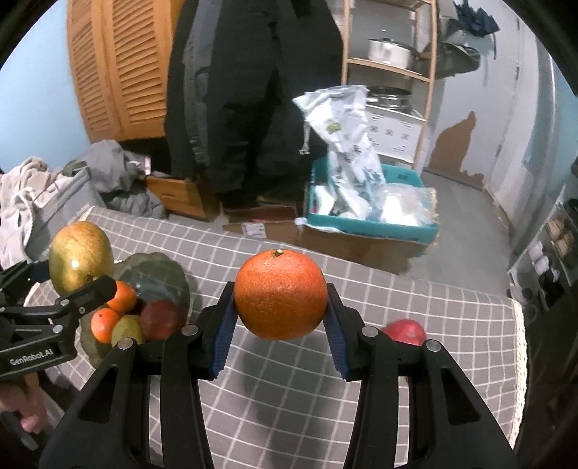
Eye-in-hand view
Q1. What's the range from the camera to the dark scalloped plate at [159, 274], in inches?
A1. 13.9 in

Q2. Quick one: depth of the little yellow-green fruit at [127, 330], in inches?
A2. 9.7 in

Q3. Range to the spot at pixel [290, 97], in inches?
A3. 19.1 in

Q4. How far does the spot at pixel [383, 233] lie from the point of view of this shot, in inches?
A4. 19.5 in

